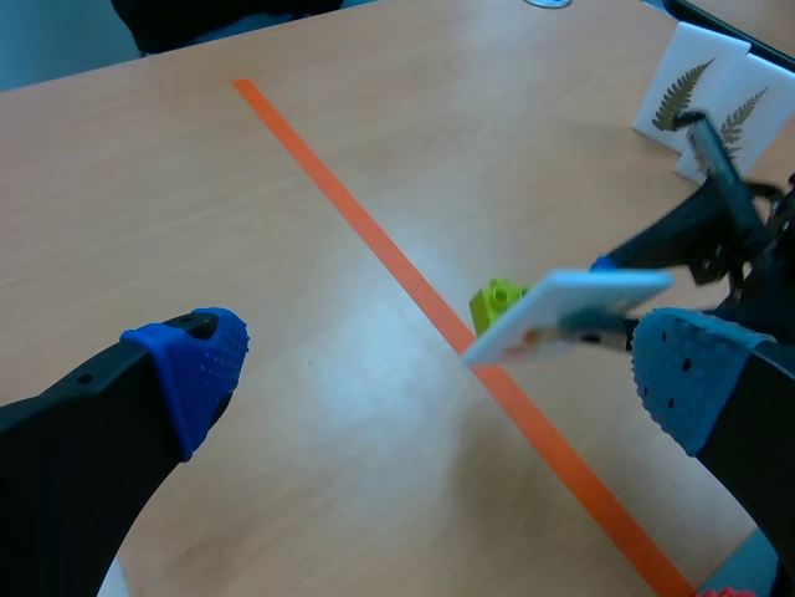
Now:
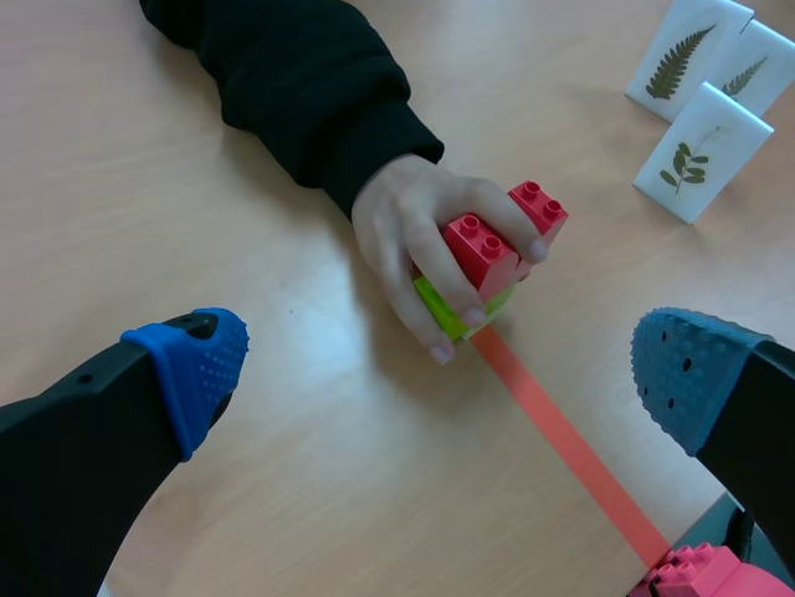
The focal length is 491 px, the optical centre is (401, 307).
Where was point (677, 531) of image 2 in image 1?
[701, 575]
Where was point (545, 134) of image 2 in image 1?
[553, 175]
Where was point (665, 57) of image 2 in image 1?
[668, 92]
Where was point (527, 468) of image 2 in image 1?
[542, 511]
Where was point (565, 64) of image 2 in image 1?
[571, 103]
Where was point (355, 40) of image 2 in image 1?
moved
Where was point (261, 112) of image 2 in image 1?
moved
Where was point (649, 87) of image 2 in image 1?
[655, 120]
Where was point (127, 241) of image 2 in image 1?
[160, 304]
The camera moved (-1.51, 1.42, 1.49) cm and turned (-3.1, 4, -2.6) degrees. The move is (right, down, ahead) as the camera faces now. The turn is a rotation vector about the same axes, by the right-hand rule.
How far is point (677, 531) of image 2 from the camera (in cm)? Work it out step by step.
In image 1: (701, 575)
Lens distortion: small
Corrected for the turn = (701, 575) rotated by (3.1, -4, 2.6) degrees = (638, 544)
Parallax in x = 638 − 677 = -39 px
Pixels from centre = 638 − 401 = 237 px
Depth = (focal length × move right − pixels from centre × move ahead) / parallax = (491 × (-1.51) − 237 × 1.49) / (-39) = (-741.41 − 353.13) / (-39) = -1094.54 / (-39) = 28.1 cm
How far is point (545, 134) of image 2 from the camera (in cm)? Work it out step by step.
In image 1: (553, 175)
Lens distortion: small
Corrected for the turn = (553, 175) rotated by (3.1, -4, 2.6) degrees = (525, 155)
Parallax in y = 155 − 134 = 21 px
Pixels from centre = 155 − 307 = -152 px
Depth = (focal length × move down − pixels from centre × move ahead) / parallax = (491 × 1.42 − (-152) × 1.49) / 21 = (697.22 − (-226.48)) / 21 = 923.7 / 21 = 44.0 cm
